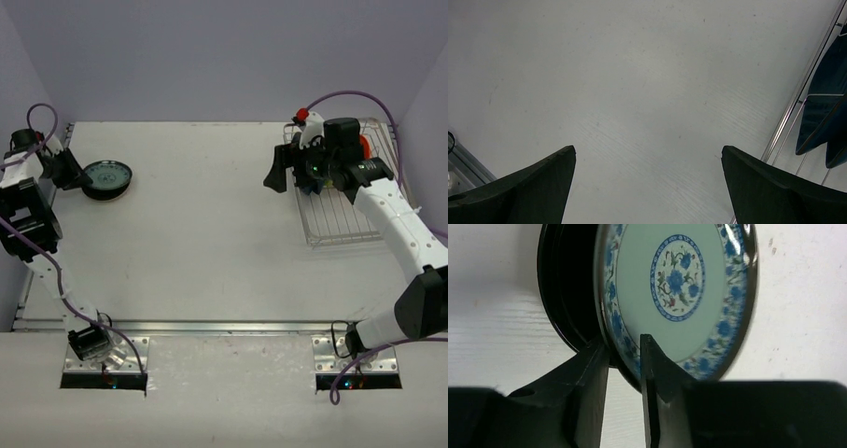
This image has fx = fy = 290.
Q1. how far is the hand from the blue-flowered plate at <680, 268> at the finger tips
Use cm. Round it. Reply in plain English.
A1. The blue-flowered plate at <680, 268> lies roughly 7 cm from the fingertips.

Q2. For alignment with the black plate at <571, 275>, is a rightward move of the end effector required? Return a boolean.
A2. False

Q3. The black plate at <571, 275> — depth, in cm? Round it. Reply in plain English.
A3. The black plate at <571, 275> is at a depth of 16 cm.

